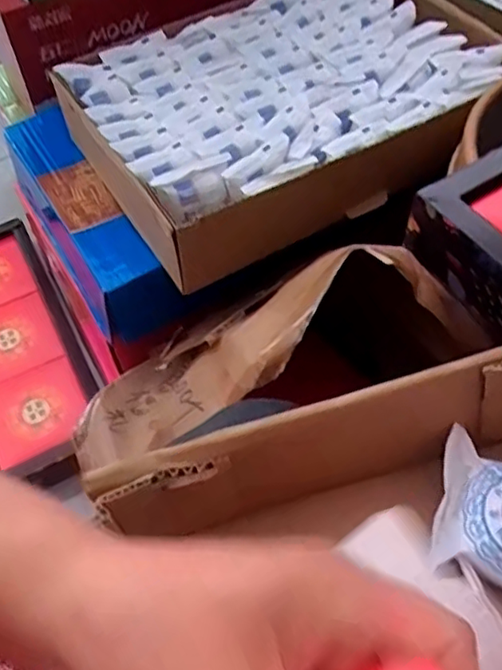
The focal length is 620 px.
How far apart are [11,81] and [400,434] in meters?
1.013

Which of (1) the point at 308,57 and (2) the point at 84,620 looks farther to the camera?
(1) the point at 308,57

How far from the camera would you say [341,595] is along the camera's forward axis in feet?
0.566

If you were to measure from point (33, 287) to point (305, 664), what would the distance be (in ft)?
2.873

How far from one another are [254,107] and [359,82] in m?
0.121

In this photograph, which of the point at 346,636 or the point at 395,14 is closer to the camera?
the point at 346,636

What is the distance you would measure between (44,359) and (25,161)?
270 millimetres

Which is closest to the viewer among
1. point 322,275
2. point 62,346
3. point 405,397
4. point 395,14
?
point 405,397

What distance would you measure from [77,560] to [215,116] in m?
0.573

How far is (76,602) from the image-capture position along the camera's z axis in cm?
17.4

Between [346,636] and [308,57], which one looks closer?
[346,636]

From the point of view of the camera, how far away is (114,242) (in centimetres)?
67.8

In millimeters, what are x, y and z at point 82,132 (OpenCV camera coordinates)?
(-206, -248, 755)

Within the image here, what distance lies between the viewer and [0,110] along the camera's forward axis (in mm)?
1030

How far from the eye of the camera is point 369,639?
0.171 meters

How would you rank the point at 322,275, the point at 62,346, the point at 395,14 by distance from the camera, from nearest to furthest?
the point at 322,275, the point at 395,14, the point at 62,346

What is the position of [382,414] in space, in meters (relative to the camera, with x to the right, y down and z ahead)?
(0.072, 0.043, 0.342)

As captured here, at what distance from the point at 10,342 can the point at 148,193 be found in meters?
0.403

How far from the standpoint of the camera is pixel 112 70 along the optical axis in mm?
733

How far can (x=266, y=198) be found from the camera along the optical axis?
1.898 feet

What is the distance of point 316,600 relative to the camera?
17.1 centimetres

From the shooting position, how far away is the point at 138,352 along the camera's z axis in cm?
72.7

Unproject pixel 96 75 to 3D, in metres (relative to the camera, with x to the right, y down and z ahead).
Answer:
(-0.184, -0.309, 0.733)
